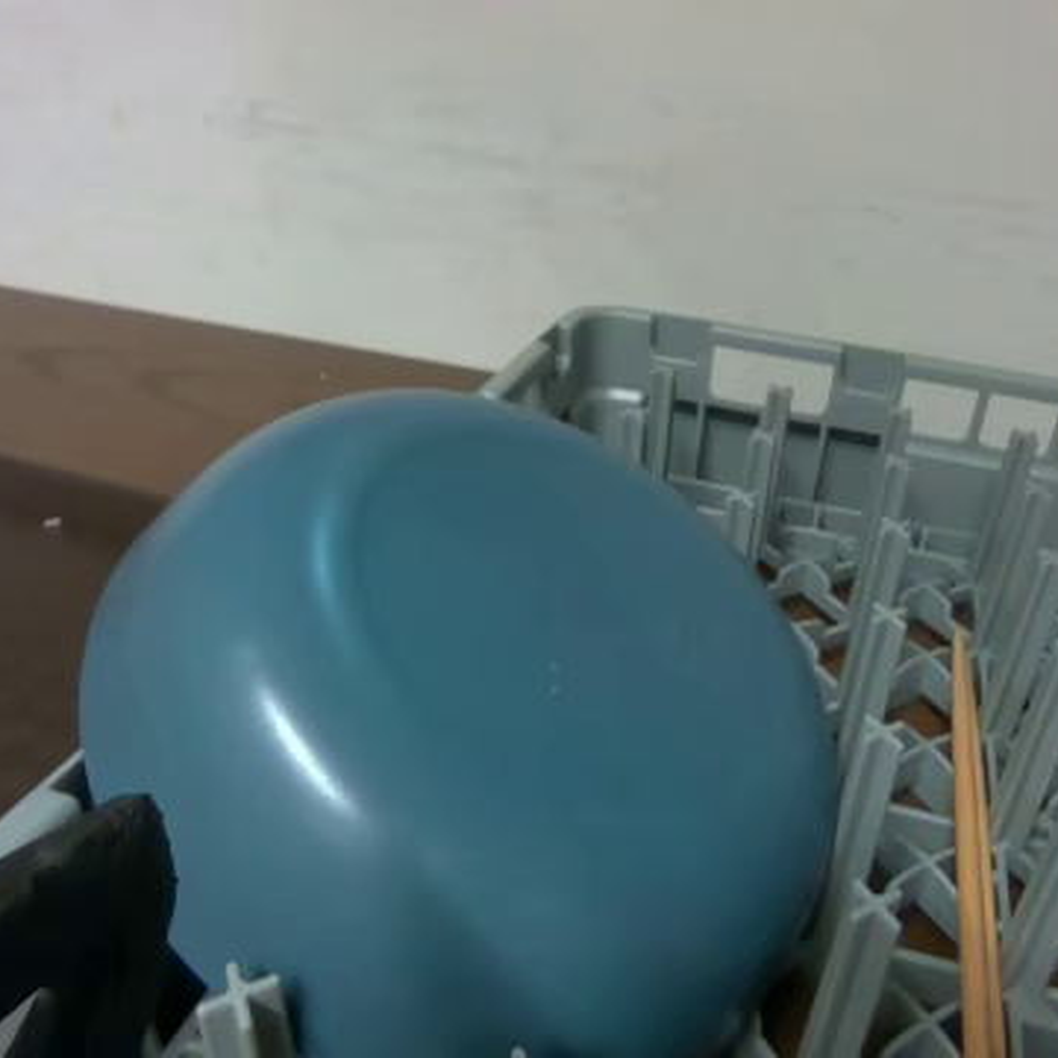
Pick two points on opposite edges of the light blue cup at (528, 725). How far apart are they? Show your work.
True size ≈ 17.1 cm
Endpoints: (83, 725), (824, 725)
Size in the image = 824 - 83 = 741 px
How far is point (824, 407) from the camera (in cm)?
48.4
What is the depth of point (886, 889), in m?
0.295
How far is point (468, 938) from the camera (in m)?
0.172
